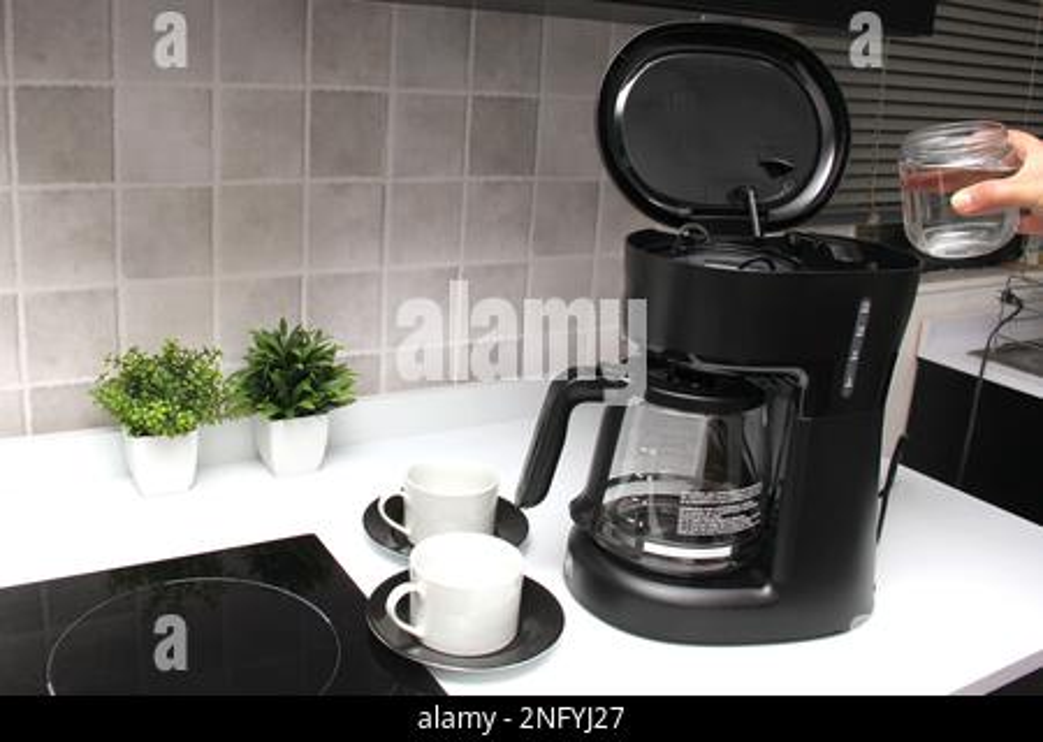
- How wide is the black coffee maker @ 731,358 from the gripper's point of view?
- Around 9.7 in across.
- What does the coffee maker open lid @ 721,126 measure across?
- 7.8 in
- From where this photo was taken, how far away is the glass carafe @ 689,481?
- Estimated at 47.6 in.
